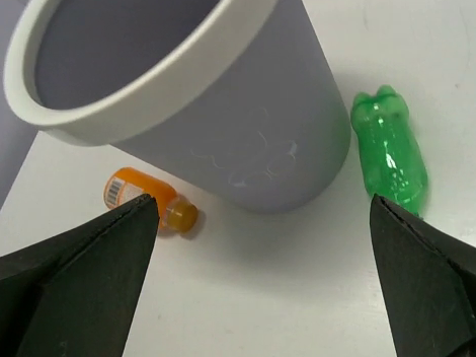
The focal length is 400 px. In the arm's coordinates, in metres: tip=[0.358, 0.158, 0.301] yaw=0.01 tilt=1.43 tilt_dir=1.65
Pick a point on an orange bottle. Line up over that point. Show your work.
Orange bottle: at (130, 183)
Going straight down, the gripper lands at: (404, 318)
Gap right in the image ≈ -0.307 m
Gap up in the image ≈ 0.171 m
Image right, in the arm's axes = (cos(yaw), sin(yaw)) = (cos(0.01), sin(0.01)) = (1.000, 0.010)
Image up, in the arm's axes = (-sin(yaw), cos(yaw)) = (-0.010, 1.000)
Move = gap right × image right + gap up × image up = -0.307 × (1.000, 0.010) + 0.171 × (-0.010, 1.000) = (-0.309, 0.168) m
Target = tip + move = (0.358, 0.158) + (-0.309, 0.168) = (0.049, 0.326) m
Length of the move = √((-0.309)² + 0.168²) = 0.352 m
Already lined up (within 0.02 m)? 0.352 ≥ 0.02, so no
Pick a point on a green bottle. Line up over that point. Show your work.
Green bottle: at (395, 174)
Going straight down, the gripper lands at: (404, 318)
Gap right in the image ≈ 0.017 m (measured parallel to the ground, though from here the point appears left of the landing spot)
Gap up in the image ≈ 0.129 m
Image right, in the arm's axes = (cos(yaw), sin(yaw)) = (cos(0.01), sin(0.01)) = (1.000, 0.010)
Image up, in the arm's axes = (-sin(yaw), cos(yaw)) = (-0.010, 1.000)
Move = gap right × image right + gap up × image up = 0.017 × (1.000, 0.010) + 0.129 × (-0.010, 1.000) = (0.016, 0.129) m
Target = tip + move = (0.358, 0.158) + (0.016, 0.129) = (0.374, 0.287) m
Length of the move = √(0.016² + 0.129²) = 0.130 m
Already lined up (within 0.02 m)? 0.130 ≥ 0.02, so no
